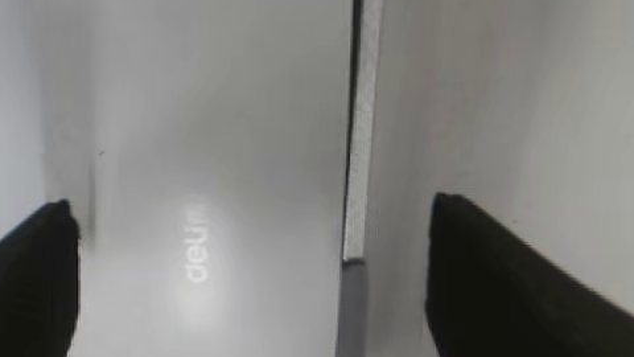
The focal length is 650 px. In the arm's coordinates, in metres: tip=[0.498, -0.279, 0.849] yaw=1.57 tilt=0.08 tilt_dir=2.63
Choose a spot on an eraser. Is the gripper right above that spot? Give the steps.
Eraser: at (202, 134)
Going straight down, the gripper lands at: (245, 194)
Offset right in the picture ≈ -0.008 m
Offset up in the picture ≈ 0.013 m
Picture right, in the arm's axes = (cos(yaw), sin(yaw)) = (cos(1.57), sin(1.57)) = (0.001, 1.000)
Picture up, in the arm's axes = (-sin(yaw), cos(yaw)) = (-1.000, 0.001)
Move = offset right × picture right + offset up × picture up = -0.008 × (0.001, 1.000) + 0.013 × (-1.000, 0.001) = (-0.013, -0.008) m
New position = tip + move = (0.498, -0.279) + (-0.013, -0.008) = (0.485, -0.287) m
Length of the move = √((-0.013)² + (-0.008)²) = 0.015 m
Lined up (within 0.02 m)? 0.015 < 0.02, so yes
